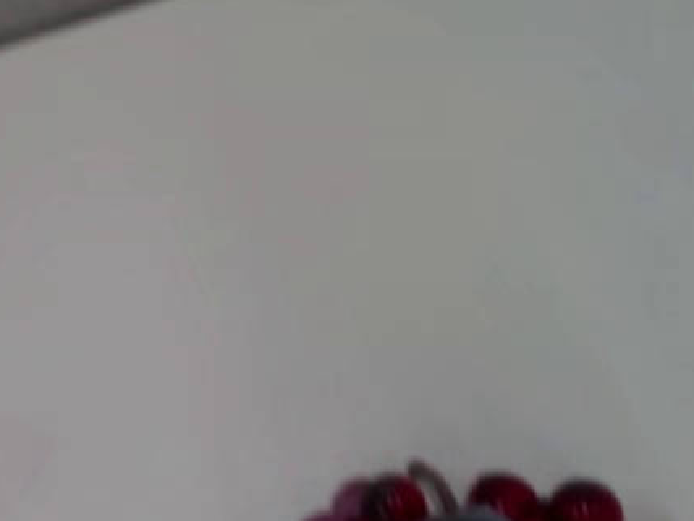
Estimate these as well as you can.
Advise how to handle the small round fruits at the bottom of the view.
Grip gently to avoid crushing them.
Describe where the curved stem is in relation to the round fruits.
The curved stem is next to the round fruits, sticking up between them.
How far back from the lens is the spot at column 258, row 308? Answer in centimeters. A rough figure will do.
33 cm
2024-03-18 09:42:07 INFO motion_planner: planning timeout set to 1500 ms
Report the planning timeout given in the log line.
The planning timeout is 1500 ms.
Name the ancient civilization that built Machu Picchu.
The Inca
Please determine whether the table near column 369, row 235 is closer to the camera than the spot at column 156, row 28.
Yes
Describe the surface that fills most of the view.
A plain, smooth, pale grey surface.
